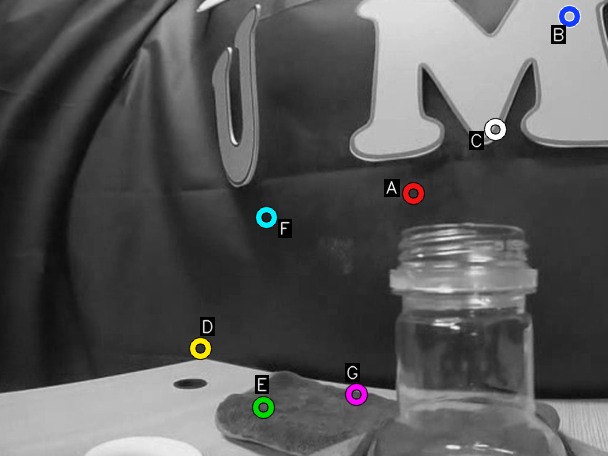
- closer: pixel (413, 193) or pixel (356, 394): pixel (356, 394)
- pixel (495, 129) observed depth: 426 mm
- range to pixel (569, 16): 377 mm
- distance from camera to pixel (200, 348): 770 mm
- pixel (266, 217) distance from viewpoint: 639 mm
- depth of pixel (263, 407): 385 mm
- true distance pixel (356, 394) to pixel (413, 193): 295 mm
